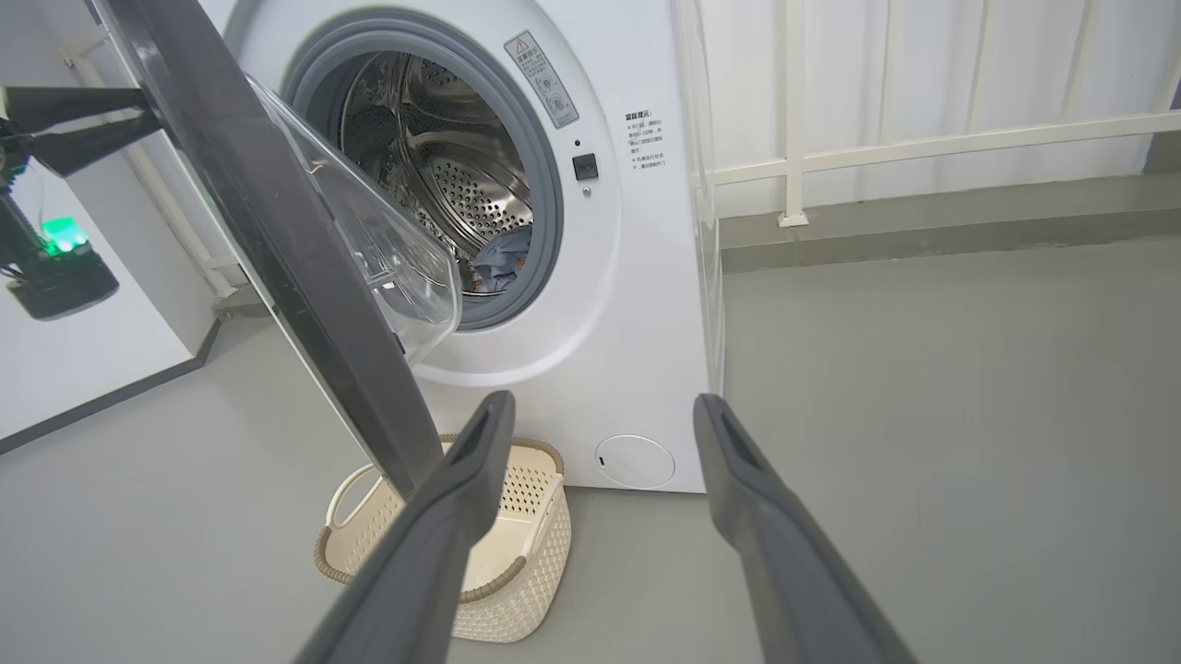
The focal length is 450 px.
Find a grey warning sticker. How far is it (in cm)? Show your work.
Position in the image: (542, 77)
Edge pixels: (516, 37), (571, 124)
Size in pixels = sqrt((571 - 516)**2 + (124 - 37)**2) = 103 px
Real size ~ 8.1 cm
Distance = focal length * real size / size in pixels = 450 * 8.1 / 103 = 35.4 cm
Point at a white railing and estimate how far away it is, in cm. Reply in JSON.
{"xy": [922, 148], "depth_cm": 99.9}
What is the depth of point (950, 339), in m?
0.739
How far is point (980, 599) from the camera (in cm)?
40.8
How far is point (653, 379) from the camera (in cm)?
49.4
